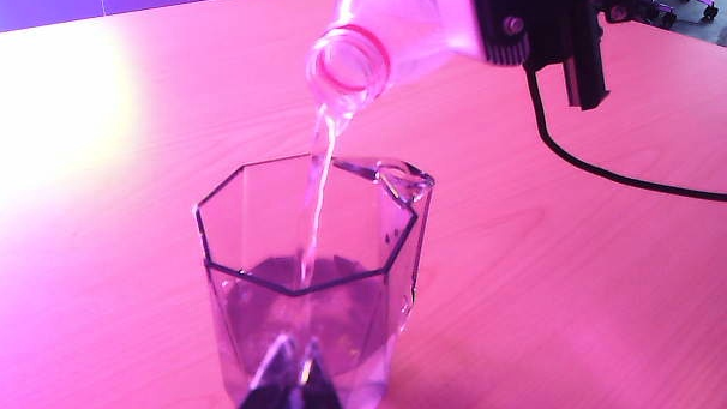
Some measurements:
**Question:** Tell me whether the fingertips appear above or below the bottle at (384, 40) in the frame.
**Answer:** Below.

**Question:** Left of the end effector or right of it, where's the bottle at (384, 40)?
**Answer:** Right.

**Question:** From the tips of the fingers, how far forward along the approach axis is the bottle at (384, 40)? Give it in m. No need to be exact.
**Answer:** ~0.15 m.

